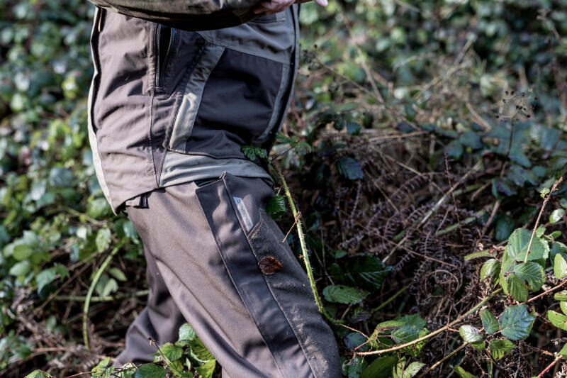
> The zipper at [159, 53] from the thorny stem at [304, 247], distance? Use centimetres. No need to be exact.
~43 centimetres
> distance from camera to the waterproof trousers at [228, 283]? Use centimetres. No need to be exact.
Its depth is about 107 centimetres.
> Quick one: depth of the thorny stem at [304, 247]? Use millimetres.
Depth: 1161 millimetres.
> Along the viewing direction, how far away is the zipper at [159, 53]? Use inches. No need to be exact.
That's 41 inches.
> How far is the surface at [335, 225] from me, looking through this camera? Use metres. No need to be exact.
Close to 1.43 metres.
